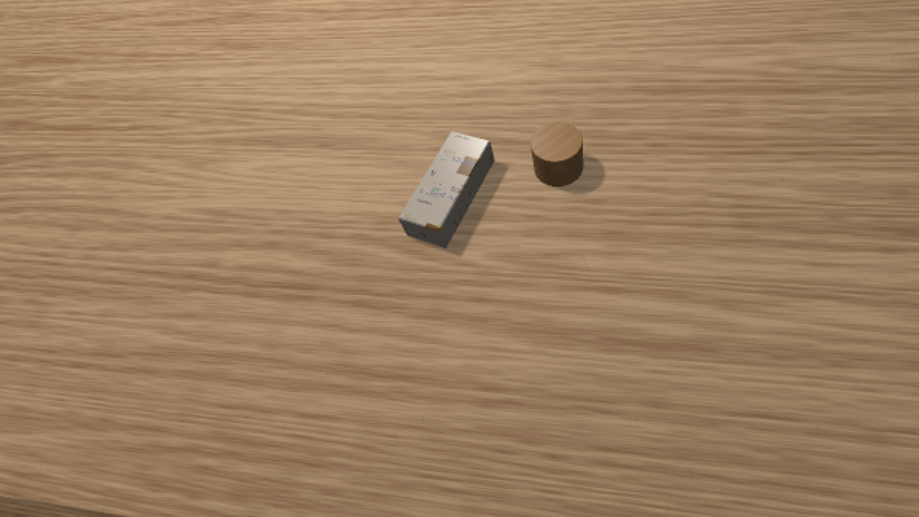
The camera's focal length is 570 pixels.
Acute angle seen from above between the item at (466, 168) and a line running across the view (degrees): 63
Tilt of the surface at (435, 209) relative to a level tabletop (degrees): 0
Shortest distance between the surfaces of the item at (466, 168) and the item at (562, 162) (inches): 1.1
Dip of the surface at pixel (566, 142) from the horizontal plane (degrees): 0
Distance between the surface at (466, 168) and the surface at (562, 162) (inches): 2.4
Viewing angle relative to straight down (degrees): 32
